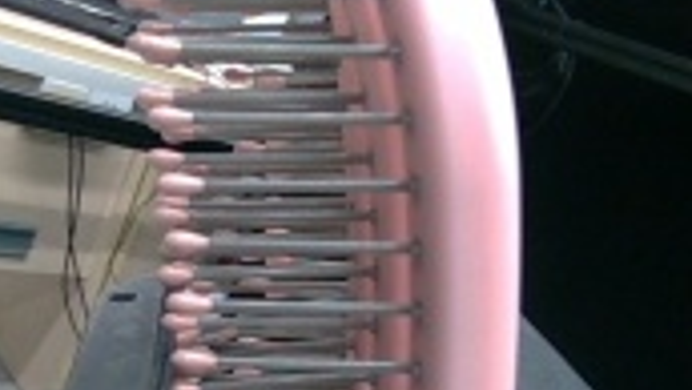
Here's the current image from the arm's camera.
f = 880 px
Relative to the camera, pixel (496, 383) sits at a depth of 8 centimetres.
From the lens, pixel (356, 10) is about 9 centimetres away.
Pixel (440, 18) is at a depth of 8 centimetres.
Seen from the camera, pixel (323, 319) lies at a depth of 9 centimetres.
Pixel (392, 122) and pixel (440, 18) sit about 1 centimetre from each other.
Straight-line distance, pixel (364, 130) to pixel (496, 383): 3 centimetres.
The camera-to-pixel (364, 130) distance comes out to 9 centimetres.
